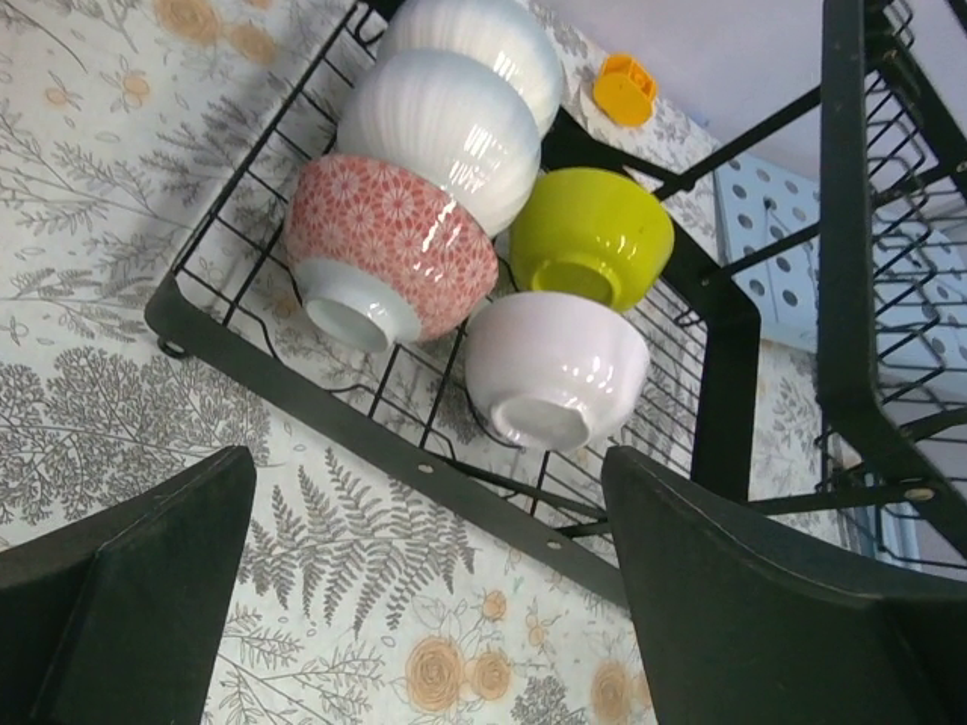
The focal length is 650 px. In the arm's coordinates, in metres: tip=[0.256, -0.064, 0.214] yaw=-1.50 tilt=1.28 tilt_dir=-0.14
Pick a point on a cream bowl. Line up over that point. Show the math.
Cream bowl: pixel (435, 120)
Going straight down, the gripper lands at: (184, 527)
Error right in the picture ~ 0.064 m
Error up in the picture ~ 0.192 m
Picture right, in the arm's axes = (cos(yaw), sin(yaw)) = (cos(-1.50), sin(-1.50)) = (0.071, -0.997)
Picture up, in the arm's axes = (-sin(yaw), cos(yaw)) = (0.997, 0.071)
Move = error right * picture right + error up * picture up = 0.064 * (0.071, -0.997) + 0.192 * (0.997, 0.071) = (0.196, -0.050) m
Target = tip + move = (0.256, -0.064) + (0.196, -0.050) = (0.452, -0.114) m
Length of the move = sqrt(0.196**2 + (-0.050)**2) = 0.202 m
Already lined up (within 0.02 m)? 0.202 >= 0.02, so no
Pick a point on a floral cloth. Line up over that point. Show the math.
Floral cloth: pixel (21, 151)
Going straight down, the gripper lands at: (184, 527)
Error right in the picture ~ -0.101 m
Error up in the picture ~ 0.171 m
Picture right, in the arm's axes = (cos(yaw), sin(yaw)) = (cos(-1.50), sin(-1.50)) = (0.071, -0.997)
Picture up, in the arm's axes = (-sin(yaw), cos(yaw)) = (0.997, 0.071)
Move = error right * picture right + error up * picture up = -0.101 * (0.071, -0.997) + 0.171 * (0.997, 0.071) = (0.163, 0.113) m
Target = tip + move = (0.256, -0.064) + (0.163, 0.113) = (0.419, 0.049) m
Length of the move = sqrt(0.163**2 + 0.113**2) = 0.198 m
Already lined up (within 0.02 m)? 0.198 >= 0.02, so no
